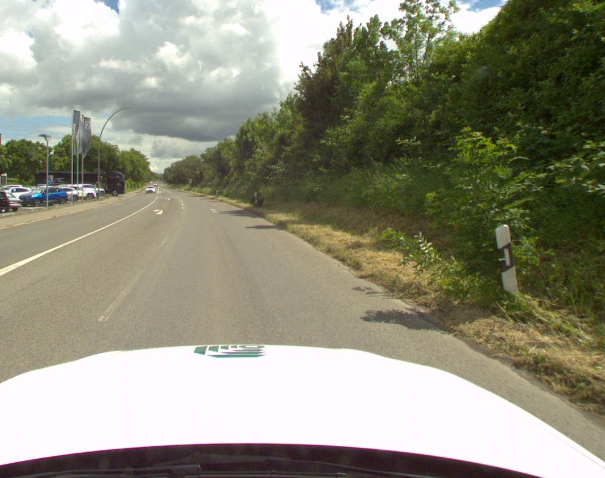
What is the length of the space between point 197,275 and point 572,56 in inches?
288

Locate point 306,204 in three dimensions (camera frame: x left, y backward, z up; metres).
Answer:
(-0.02, -19.43, 1.53)

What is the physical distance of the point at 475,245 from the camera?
532 cm

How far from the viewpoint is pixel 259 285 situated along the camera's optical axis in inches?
258

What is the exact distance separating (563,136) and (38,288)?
8.13 metres

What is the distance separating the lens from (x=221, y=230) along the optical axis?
14.3 m

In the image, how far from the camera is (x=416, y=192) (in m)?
10.1

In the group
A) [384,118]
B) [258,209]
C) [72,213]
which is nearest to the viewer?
[384,118]

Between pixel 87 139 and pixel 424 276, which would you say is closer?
pixel 424 276

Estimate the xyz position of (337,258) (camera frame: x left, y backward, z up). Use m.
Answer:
(-0.62, -9.07, -0.36)

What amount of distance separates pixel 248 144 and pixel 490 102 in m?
43.1

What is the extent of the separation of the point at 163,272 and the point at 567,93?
765 cm

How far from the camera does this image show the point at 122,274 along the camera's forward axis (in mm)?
6996

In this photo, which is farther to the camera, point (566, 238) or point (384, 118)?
point (384, 118)

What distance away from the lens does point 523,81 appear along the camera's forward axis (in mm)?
9126

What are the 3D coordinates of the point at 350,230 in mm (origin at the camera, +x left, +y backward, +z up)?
(-1169, -11967, 266)

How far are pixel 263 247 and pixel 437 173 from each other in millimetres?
4172

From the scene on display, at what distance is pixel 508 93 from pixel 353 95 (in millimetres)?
12186

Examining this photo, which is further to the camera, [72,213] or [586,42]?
[72,213]

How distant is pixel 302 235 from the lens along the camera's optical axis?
1251 cm

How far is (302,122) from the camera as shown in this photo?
27611 mm

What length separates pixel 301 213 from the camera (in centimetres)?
1823

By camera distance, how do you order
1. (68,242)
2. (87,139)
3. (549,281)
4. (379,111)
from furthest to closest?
(87,139) → (379,111) → (68,242) → (549,281)
